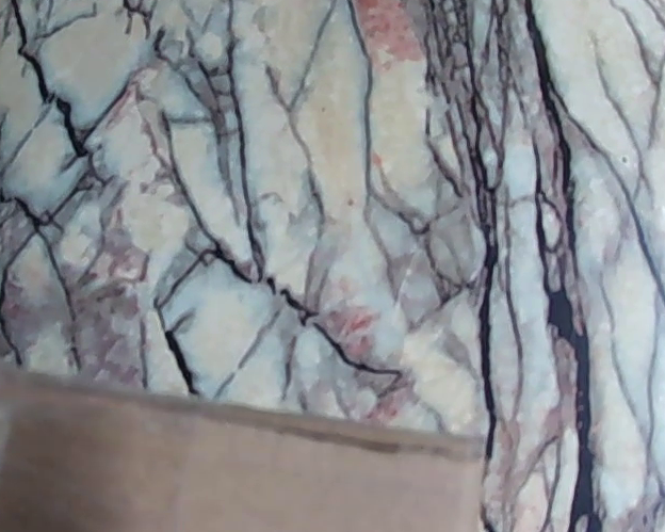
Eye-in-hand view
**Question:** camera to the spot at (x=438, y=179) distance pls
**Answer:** 27.1 cm.

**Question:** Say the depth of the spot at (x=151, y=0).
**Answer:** 31.7 cm.

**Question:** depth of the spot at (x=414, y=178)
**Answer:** 27.3 cm.

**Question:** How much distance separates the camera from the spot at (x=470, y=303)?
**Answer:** 25.7 cm.

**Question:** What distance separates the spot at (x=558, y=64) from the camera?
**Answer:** 27.4 cm.

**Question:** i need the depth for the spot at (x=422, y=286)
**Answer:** 26.2 cm.

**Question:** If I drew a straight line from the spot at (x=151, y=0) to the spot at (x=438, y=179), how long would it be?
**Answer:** 16.3 cm.

